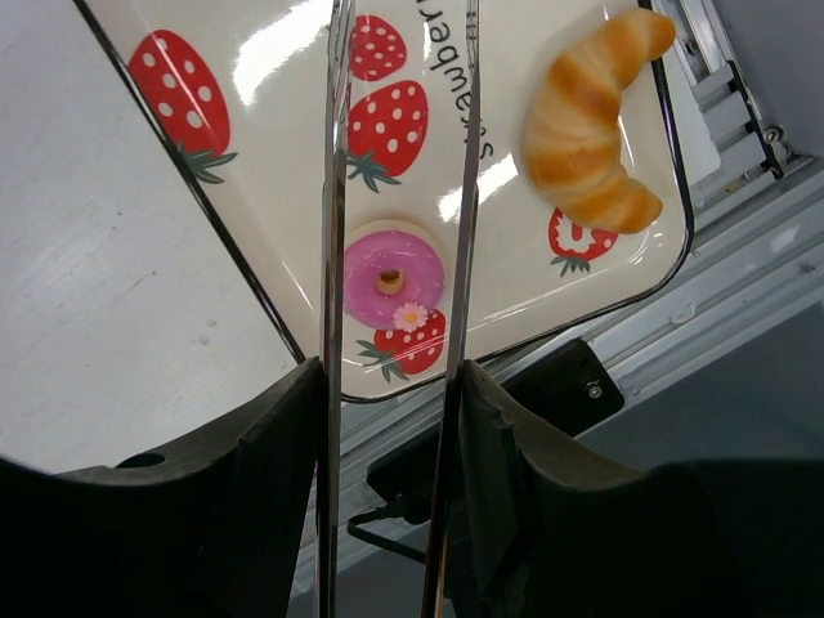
Does nudging the croissant on its right side, as the camera sees it, move it closer or farther, relative to the pink doughnut?
[1] closer
[2] farther
Answer: 1
Put a dot at the midpoint of the croissant and the pink doughnut: is the pink doughnut to the dot's left or right?
[1] left
[2] right
Answer: 1
